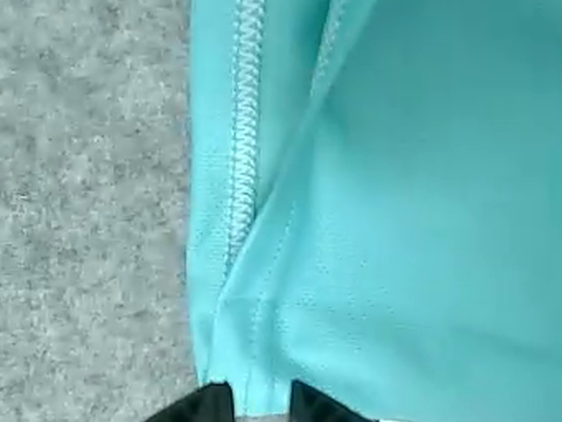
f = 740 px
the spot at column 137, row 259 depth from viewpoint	20.1 centimetres
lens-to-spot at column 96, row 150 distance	19.5 centimetres
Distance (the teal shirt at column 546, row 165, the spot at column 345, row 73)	5.6 centimetres
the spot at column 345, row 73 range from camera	18.3 centimetres
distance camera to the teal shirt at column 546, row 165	19.0 centimetres
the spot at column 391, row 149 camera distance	18.6 centimetres
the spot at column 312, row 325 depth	19.3 centimetres
